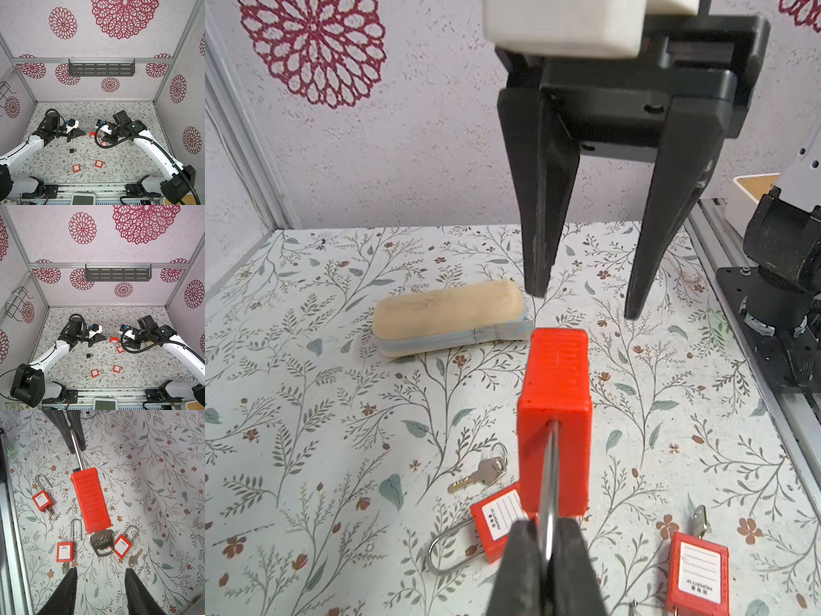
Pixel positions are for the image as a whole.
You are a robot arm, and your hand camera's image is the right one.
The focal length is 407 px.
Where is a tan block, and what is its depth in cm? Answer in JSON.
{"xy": [449, 320], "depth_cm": 46.2}
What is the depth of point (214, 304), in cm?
57.0
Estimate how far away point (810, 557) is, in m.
0.307
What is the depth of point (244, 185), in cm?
71.0
